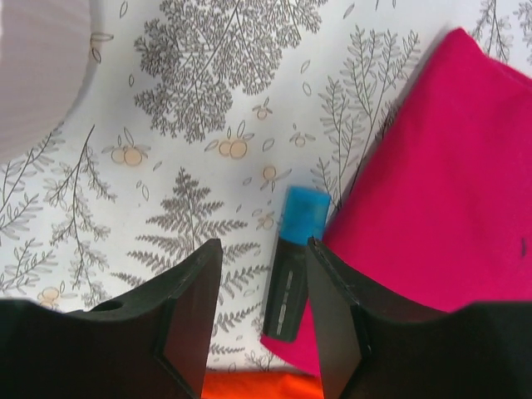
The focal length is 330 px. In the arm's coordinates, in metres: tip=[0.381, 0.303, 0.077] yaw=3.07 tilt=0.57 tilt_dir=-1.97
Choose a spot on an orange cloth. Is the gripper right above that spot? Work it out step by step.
Orange cloth: pixel (220, 386)
Going straight down, the gripper lands at: (245, 202)
Error right in the picture ~ -0.023 m
Error up in the picture ~ -0.138 m
Picture right, in the arm's axes = (cos(yaw), sin(yaw)) = (cos(3.07), sin(3.07)) = (-0.997, 0.072)
Picture up, in the arm's axes = (-sin(yaw), cos(yaw)) = (-0.072, -0.997)
Move = error right * picture right + error up * picture up = -0.023 * (-0.997, 0.072) + (-0.138) * (-0.072, -0.997) = (0.033, 0.136) m
New position = tip + move = (0.381, 0.303) + (0.033, 0.136) = (0.414, 0.439) m
Length of the move = sqrt(0.033**2 + 0.136**2) = 0.140 m
Lined up (within 0.02 m)? 0.140 >= 0.02, so no
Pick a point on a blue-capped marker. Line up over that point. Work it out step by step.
Blue-capped marker: pixel (307, 204)
Going straight down, the gripper lands at: (245, 202)
Error right in the picture ~ 0.035 m
Error up in the picture ~ 0.003 m
Picture right, in the arm's axes = (cos(yaw), sin(yaw)) = (cos(3.07), sin(3.07)) = (-0.997, 0.072)
Picture up, in the arm's axes = (-sin(yaw), cos(yaw)) = (-0.072, -0.997)
Move = error right * picture right + error up * picture up = 0.035 * (-0.997, 0.072) + 0.003 * (-0.072, -0.997) = (-0.035, 0.000) m
New position = tip + move = (0.381, 0.303) + (-0.035, 0.000) = (0.346, 0.303) m
Length of the move = sqrt((-0.035)**2 + 0.000**2) = 0.035 m
Lined up already (within 0.02 m)? 0.035 >= 0.02, so no
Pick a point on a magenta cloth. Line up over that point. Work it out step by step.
Magenta cloth: pixel (433, 222)
Going straight down, the gripper lands at: (245, 202)
Error right in the picture ~ 0.117 m
Error up in the picture ~ -0.014 m
Picture right, in the arm's axes = (cos(yaw), sin(yaw)) = (cos(3.07), sin(3.07)) = (-0.997, 0.072)
Picture up, in the arm's axes = (-sin(yaw), cos(yaw)) = (-0.072, -0.997)
Move = error right * picture right + error up * picture up = 0.117 * (-0.997, 0.072) + (-0.014) * (-0.072, -0.997) = (-0.116, 0.022) m
New position = tip + move = (0.381, 0.303) + (-0.116, 0.022) = (0.265, 0.325) m
Length of the move = sqrt((-0.116)**2 + 0.022**2) = 0.118 m
Lined up already (within 0.02 m)? 0.118 >= 0.02, so no
